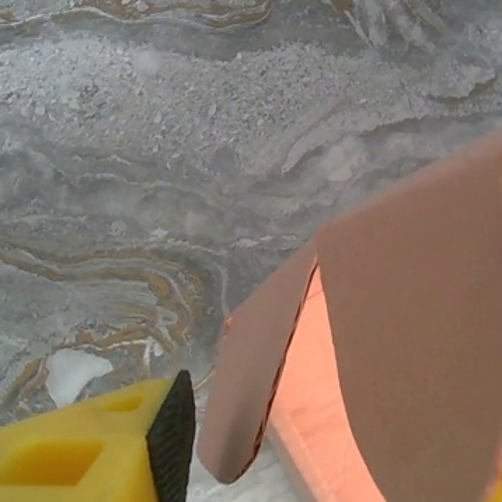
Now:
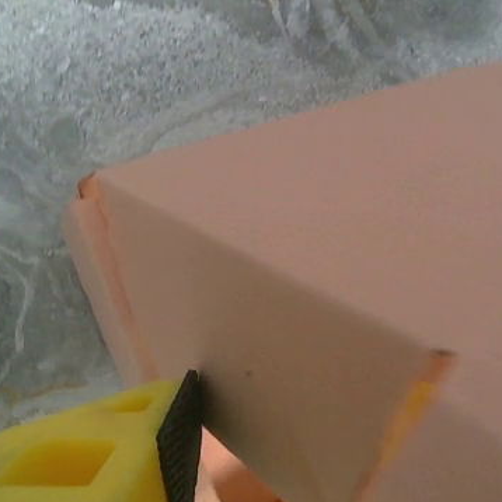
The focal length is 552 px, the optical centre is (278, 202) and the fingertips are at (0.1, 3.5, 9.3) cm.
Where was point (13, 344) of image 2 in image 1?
[222, 313]
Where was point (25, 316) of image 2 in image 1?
[226, 292]
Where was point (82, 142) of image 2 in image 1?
[237, 162]
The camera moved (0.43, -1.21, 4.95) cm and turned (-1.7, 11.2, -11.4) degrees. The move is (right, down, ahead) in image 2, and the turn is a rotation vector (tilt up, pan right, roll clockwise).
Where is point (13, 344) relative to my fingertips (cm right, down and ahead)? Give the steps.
Match in image 1: (222, 313)
Lens distortion: small
Corrected for the turn = (222, 313) rotated by (1.7, -11.2, 11.4) degrees = (90, 276)
Disparity in x = 90 − 13 = 77 px
Pixels from centre = 90 − 278 = -188 px
Depth = (focal length × move right − pixels from centre × move ahead) / disparity = (552 × 0.43 − (-188) × 4.95) / 77 = (237.36 − (-930.6)) / 77 = 1167.96 / 77 = 15.2 cm
Right of the camera = (x − centre x) × depth / focal length = (13 − 278) × 15.2 / 552 = -7.3 cm
Down from the camera = (y − centre y) × depth / focal length = (344 − 202) × 15.2 / 552 = 3.9 cm
From the fingertips = (right, down, depth) − fingertips = (-7.3, 3.9, 15.2) − (0.1, 3.5, 9.3) = (-7.4, 0.4, 5.9) cm
Between the fingers? no
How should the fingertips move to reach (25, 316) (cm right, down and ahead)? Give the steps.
Match in image 1: (226, 292)
Lens distortion: small
Corrected for the turn = (226, 292) rotated by (1.7, -11.2, 11.4) degrees = (99, 255)
Disparity in x = 99 − 25 = 74 px
Pixels from centre = 99 − 278 = -179 px
Depth = (focal length × move right − pixels from centre × move ahead) / disparity = (552 × 0.43 − (-179) × 4.95) / 74 = (237.36 − (-886.05)) / 74 = 1123.41 / 74 = 15.2 cm
Right of the camera = (x − centre x) × depth / focal length = (25 − 278) × 15.2 / 552 = -7.0 cm
Down from the camera = (y − centre y) × depth / focal length = (316 − 202) × 15.2 / 552 = 3.1 cm
From the fingertips = (right, down, depth) − fingertips = (-7.0, 3.1, 15.2) − (0.1, 3.5, 9.3) = (-7.1, -0.4, 5.9) cm
Between the fingers? no
